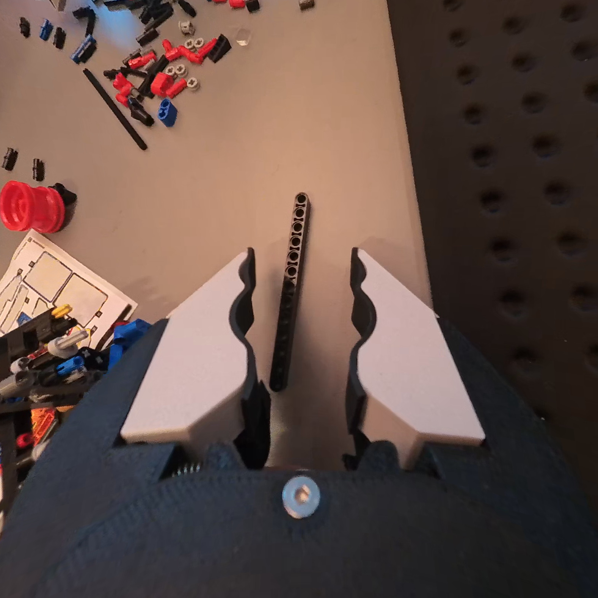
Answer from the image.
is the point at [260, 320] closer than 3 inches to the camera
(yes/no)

no

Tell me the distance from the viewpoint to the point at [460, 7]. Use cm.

About 14.3 centimetres from the camera.

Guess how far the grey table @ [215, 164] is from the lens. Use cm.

Estimated at 18.7 centimetres.

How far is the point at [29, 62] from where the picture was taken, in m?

Around 0.246 metres.

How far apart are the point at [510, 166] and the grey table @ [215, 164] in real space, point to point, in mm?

approx 157 millimetres

